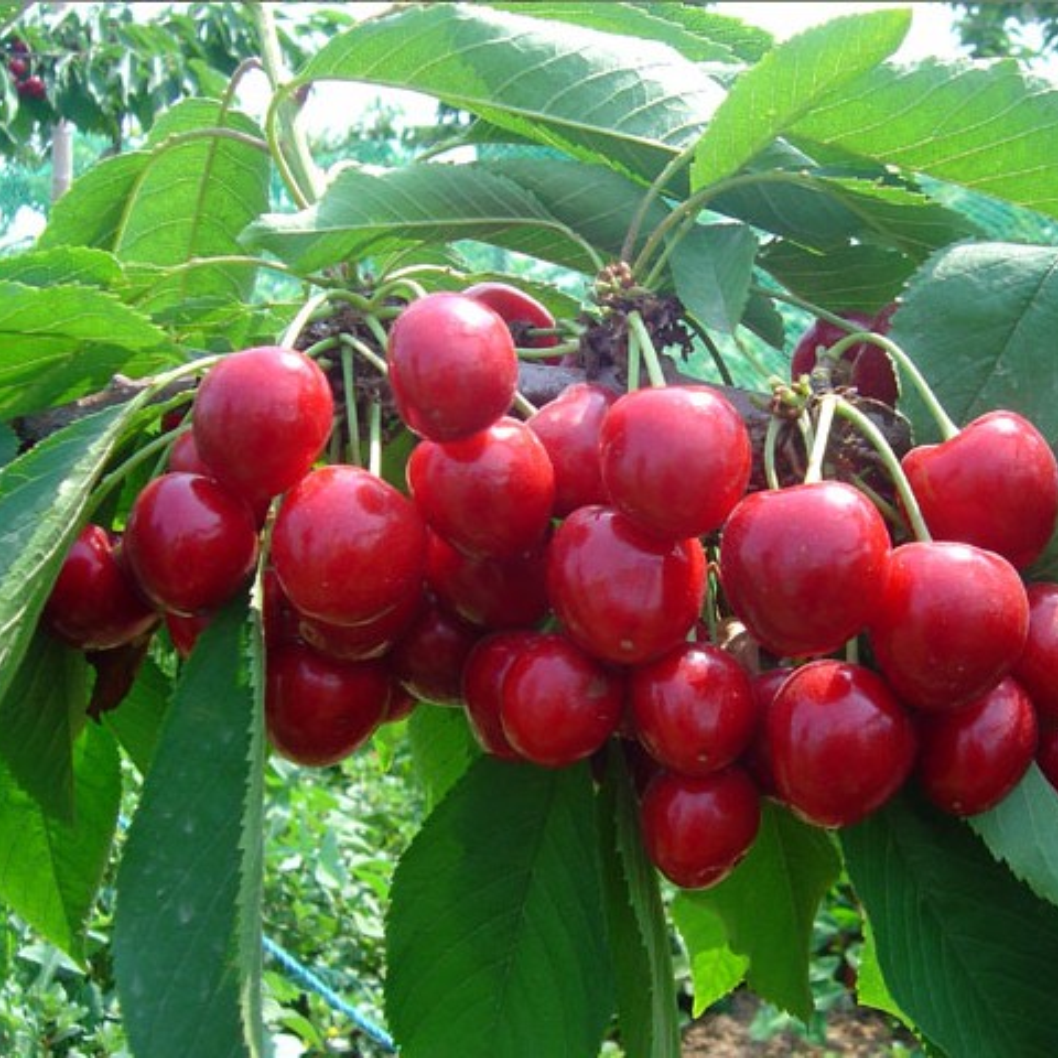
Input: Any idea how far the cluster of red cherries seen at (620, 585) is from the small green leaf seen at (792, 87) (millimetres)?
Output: 87 millimetres.
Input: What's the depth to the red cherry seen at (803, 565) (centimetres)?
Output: 30.3 centimetres.
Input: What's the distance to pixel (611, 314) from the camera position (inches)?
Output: 14.4 inches.
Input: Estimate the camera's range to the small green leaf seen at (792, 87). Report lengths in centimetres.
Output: 33.8 centimetres.
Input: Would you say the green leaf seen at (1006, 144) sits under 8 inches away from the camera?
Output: No.
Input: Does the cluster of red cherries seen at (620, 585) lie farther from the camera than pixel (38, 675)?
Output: No.
